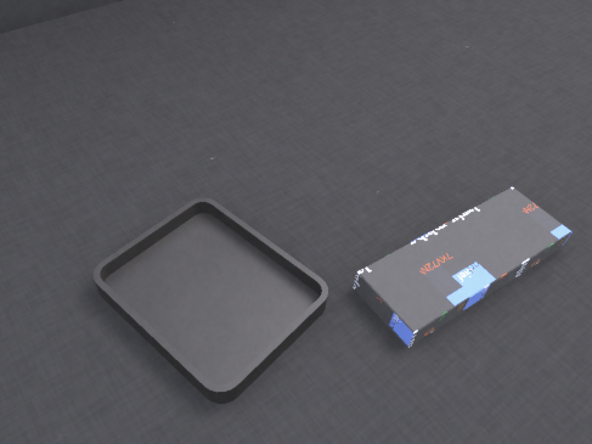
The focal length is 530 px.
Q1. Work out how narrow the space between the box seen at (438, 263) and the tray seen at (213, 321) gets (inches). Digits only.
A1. 1.0

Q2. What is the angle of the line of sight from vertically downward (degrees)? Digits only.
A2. 42

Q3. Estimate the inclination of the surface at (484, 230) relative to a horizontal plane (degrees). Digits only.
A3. 0

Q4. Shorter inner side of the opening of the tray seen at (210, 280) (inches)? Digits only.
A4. 4.2

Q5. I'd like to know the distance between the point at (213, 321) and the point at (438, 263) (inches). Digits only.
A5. 6.8

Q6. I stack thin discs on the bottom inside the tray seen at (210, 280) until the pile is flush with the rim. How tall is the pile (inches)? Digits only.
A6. 0.5

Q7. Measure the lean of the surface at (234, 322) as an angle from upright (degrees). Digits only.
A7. 90

